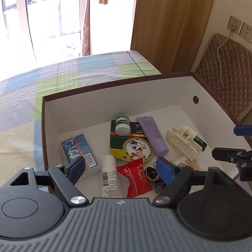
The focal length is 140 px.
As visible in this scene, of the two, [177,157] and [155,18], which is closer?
[177,157]

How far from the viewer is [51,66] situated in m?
0.476

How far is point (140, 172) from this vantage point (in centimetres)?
24.2

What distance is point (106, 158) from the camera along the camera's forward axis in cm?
25.9

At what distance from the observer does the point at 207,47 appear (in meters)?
0.642

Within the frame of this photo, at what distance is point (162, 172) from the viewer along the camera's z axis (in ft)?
0.409

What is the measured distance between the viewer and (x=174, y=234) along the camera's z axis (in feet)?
0.131

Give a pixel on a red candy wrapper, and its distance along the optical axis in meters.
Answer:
(137,179), 0.235 meters

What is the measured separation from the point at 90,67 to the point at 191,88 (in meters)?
0.356

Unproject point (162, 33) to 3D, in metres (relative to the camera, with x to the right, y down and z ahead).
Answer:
(0.184, -0.450, 0.589)

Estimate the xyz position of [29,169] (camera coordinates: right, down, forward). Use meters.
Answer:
(-0.067, 0.031, 0.081)

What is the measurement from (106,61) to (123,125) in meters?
0.341

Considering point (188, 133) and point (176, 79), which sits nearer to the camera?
point (188, 133)

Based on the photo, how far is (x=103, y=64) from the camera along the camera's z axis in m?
0.503

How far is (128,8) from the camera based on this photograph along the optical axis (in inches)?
19.09

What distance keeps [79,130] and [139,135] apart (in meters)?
0.136

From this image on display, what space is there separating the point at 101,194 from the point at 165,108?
27.5cm

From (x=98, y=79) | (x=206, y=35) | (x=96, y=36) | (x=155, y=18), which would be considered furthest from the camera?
(x=96, y=36)
